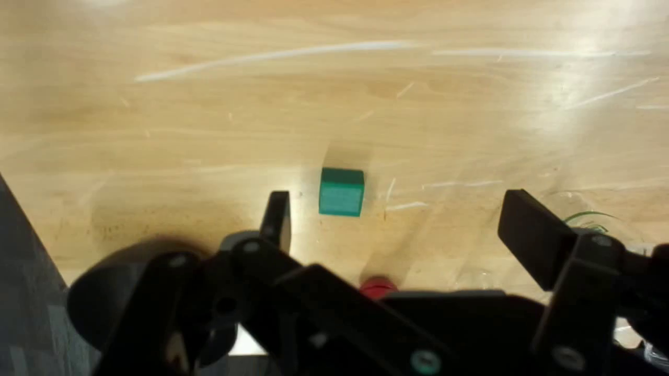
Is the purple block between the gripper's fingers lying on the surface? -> It's on the surface, but it's green.
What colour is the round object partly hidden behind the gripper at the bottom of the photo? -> Red
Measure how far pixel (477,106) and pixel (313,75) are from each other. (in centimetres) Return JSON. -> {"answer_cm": 14}
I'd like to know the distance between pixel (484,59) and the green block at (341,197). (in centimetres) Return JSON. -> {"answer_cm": 16}
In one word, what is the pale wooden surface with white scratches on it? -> Table
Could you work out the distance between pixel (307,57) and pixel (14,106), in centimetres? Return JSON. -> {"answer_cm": 26}
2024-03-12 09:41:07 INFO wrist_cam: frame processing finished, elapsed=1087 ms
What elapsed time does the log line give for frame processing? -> The log line gives an elapsed time of 1087 ms.
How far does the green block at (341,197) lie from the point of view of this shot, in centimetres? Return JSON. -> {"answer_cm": 34}
